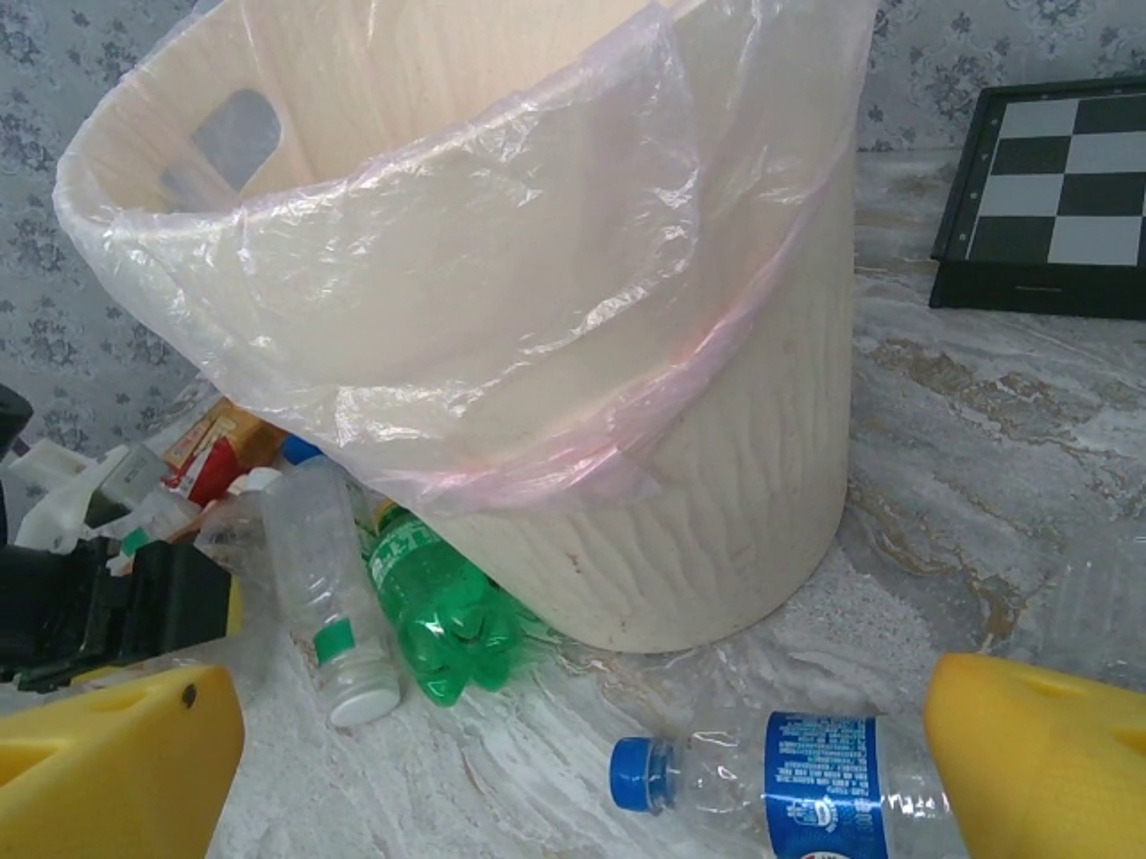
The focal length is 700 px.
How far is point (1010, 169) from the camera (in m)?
0.44
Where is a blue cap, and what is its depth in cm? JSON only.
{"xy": [634, 750], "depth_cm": 30.6}
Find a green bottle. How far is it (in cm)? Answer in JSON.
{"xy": [455, 621], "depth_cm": 35.7}
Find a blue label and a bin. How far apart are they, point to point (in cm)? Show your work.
Blue label: pixel (821, 770), depth ≈ 25.9 cm
Bin: pixel (514, 251), depth ≈ 14.3 cm
Gap across the image ≈ 19.4 cm
Depth gap = 25.9 − 14.3 = 11.6 cm
Straight-line distance = √(gap across the image² + depth gap²) = √(19.4² + 11.6²) = 22.6 cm
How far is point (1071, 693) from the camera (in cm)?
7.7
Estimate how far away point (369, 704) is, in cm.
38.6
